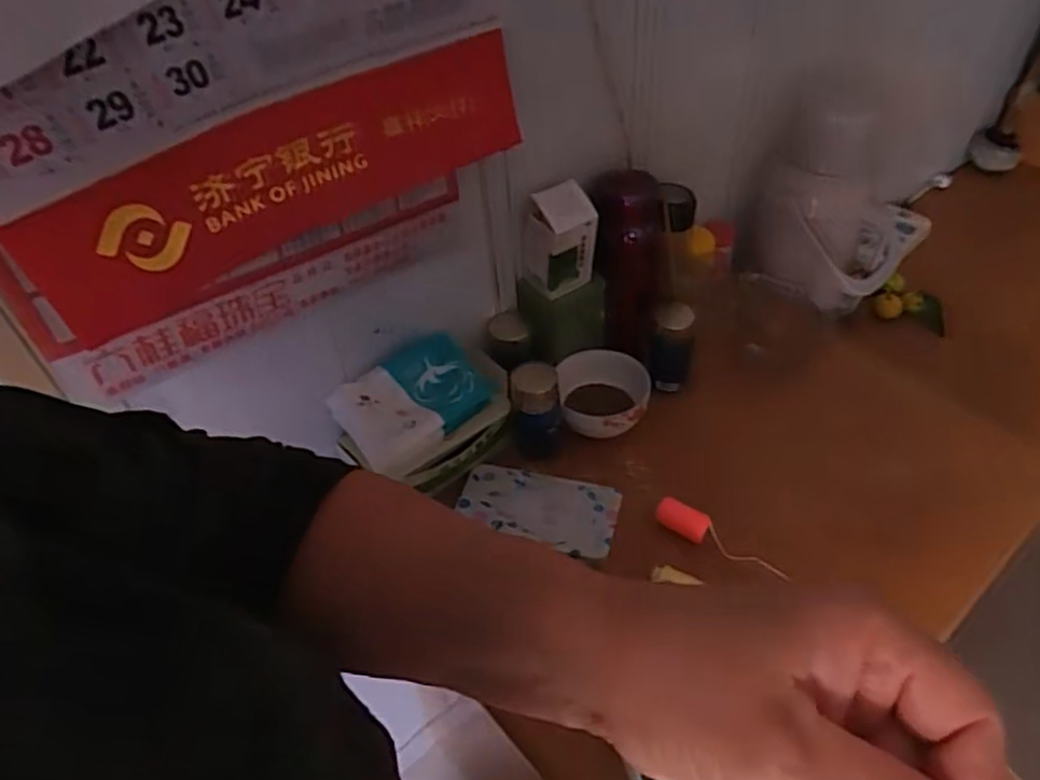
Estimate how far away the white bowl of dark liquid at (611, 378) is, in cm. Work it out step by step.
Edges: (558, 394), (651, 394)
Real size ~ 10.5 cm
Size in the image = 651 - 558 = 93 px
Focal length ~ 720 px
Distance from the camera = focal length * real size / size in the image = 720 * 10.5 / 93 = 81.3 cm
